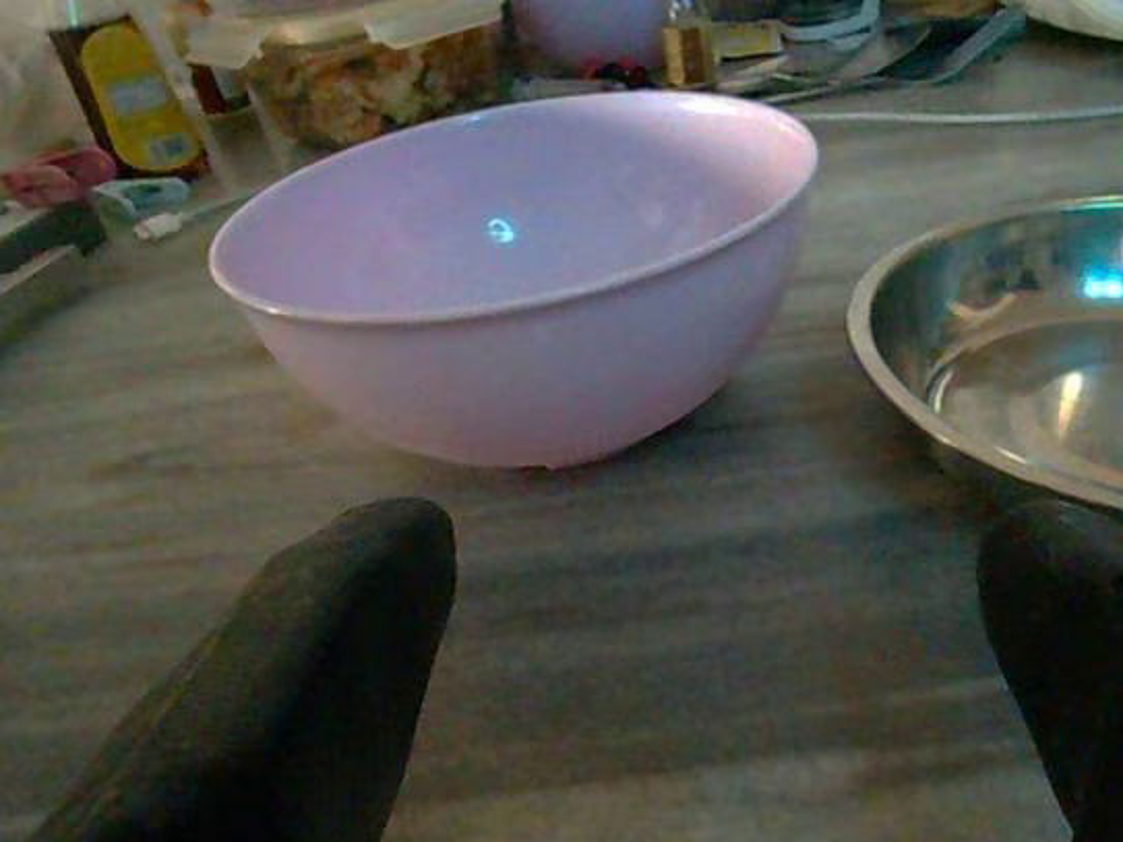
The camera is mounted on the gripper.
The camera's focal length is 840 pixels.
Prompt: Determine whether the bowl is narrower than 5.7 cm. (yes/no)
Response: No

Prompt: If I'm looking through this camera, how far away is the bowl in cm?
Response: ~25.7 cm

